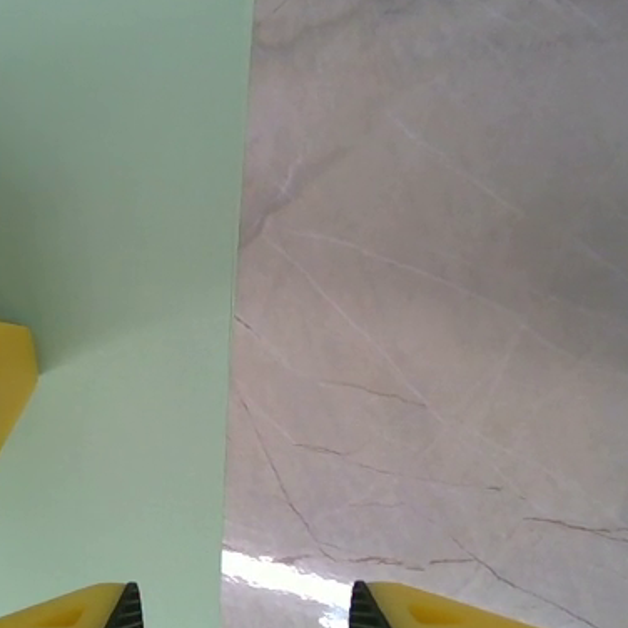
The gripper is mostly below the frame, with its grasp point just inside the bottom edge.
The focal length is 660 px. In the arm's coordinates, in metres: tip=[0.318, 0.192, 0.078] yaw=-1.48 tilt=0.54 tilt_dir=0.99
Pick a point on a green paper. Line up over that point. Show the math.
Green paper: pixel (84, 86)
Where the gripper would land: (366, 481)
Gap right in the picture ≈ -0.074 m
Gap up in the picture ≈ 0.098 m
Picture right, in the arm's axes = (cos(yaw), sin(yaw)) = (cos(-1.48), sin(-1.48)) = (0.091, -0.996)
Picture up, in the arm's axes = (-sin(yaw), cos(yaw)) = (0.996, 0.091)
Move = gap right × picture right + gap up × picture up = -0.074 × (0.091, -0.996) + 0.098 × (0.996, 0.091) = (0.091, 0.083) m
Goal = tip + move = (0.318, 0.192) + (0.091, 0.083) = (0.409, 0.275) m
Distance to move = √(0.091² + 0.083²) = 0.123 m
Lined up before the move (within 0.02 m)? 0.123 ≥ 0.02, so no
